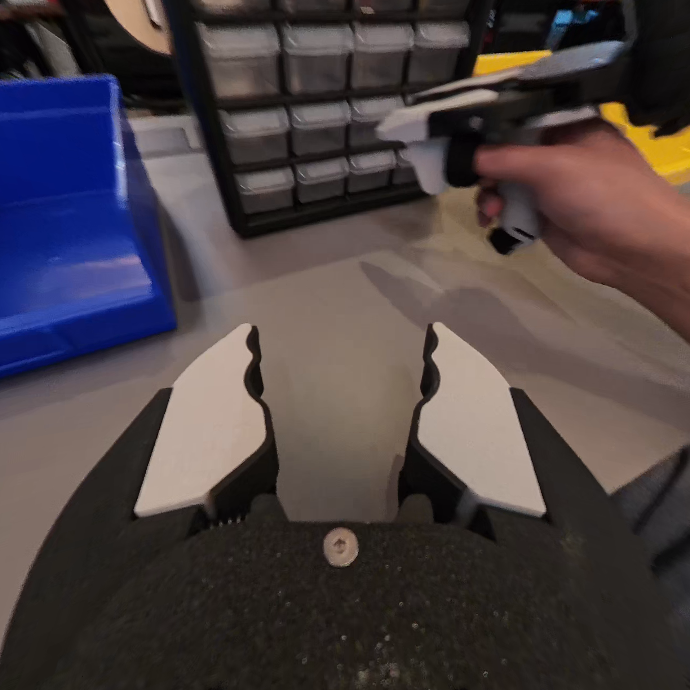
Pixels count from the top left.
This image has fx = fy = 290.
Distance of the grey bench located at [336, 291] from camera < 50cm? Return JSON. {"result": true}
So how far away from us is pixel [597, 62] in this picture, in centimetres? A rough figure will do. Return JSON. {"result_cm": 15}
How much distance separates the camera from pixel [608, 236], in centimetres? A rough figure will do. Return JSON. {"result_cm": 17}
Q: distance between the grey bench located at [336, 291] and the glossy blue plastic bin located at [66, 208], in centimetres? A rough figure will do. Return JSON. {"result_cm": 33}
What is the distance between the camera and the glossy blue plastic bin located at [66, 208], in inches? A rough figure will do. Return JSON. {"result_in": 13}
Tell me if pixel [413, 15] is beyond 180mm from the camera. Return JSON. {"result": true}
